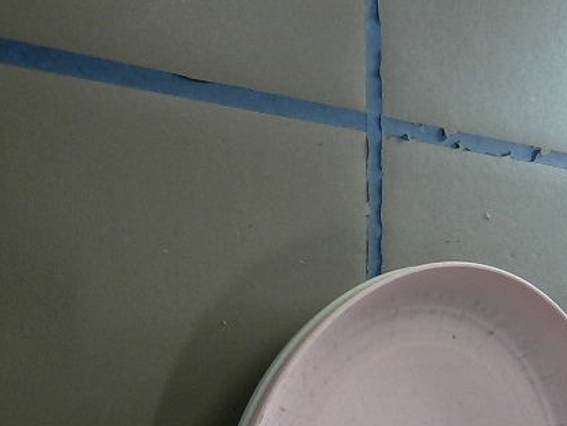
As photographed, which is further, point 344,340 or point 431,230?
point 431,230

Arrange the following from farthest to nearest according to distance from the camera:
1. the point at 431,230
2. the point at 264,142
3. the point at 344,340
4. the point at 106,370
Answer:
the point at 431,230
the point at 264,142
the point at 344,340
the point at 106,370

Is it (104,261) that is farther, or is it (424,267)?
(424,267)

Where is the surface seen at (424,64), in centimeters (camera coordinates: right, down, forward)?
(7.6, -8.0, 34.4)

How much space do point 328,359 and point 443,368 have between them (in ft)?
0.228

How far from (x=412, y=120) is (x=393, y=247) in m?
0.069

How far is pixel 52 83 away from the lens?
25.0 cm

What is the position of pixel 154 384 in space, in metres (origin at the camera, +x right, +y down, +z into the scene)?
(-0.052, 0.069, 0.252)

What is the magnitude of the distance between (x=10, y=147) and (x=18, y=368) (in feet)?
0.265

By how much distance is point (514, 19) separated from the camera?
0.383 metres

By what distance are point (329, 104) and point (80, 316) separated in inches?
5.98

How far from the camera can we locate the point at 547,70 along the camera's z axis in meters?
0.393

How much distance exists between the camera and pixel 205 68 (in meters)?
0.282

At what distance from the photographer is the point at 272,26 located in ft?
0.986

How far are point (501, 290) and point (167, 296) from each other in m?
0.156

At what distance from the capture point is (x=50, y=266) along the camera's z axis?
24.0 cm

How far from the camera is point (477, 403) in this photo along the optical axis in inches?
12.13

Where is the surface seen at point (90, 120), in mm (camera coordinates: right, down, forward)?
(-76, -36, 255)

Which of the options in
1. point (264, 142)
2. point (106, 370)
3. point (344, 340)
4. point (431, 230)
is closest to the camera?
point (106, 370)

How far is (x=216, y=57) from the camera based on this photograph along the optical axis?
11.22 inches

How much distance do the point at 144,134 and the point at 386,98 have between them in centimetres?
13.0

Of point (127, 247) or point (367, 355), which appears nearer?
point (127, 247)

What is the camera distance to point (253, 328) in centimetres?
27.6
